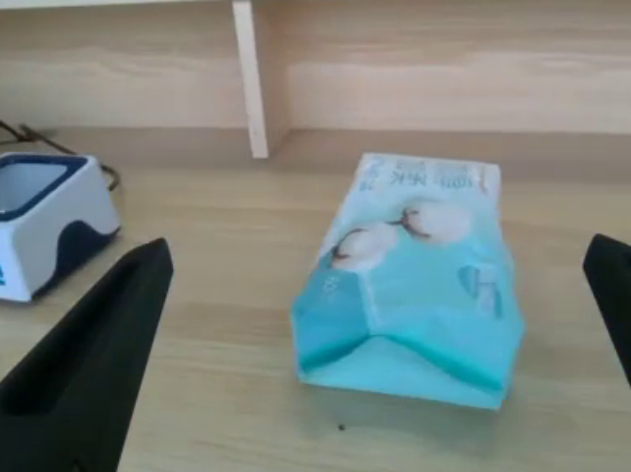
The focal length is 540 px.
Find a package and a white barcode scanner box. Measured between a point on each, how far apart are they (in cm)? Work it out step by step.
Package: pixel (404, 314), depth ~ 24.9 cm
White barcode scanner box: pixel (2, 237), depth ~ 34.8 cm
Difference in the image plane ~ 25.5 cm
Depth difference = 34.8 - 24.9 = 9.9 cm
Total distance = sqrt(difference in the image plane**2 + depth difference**2) = sqrt(25.5**2 + 9.9**2) = 27.4 cm
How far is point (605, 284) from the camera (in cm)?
11.3
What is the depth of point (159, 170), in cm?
57.0
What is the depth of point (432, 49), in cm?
55.8
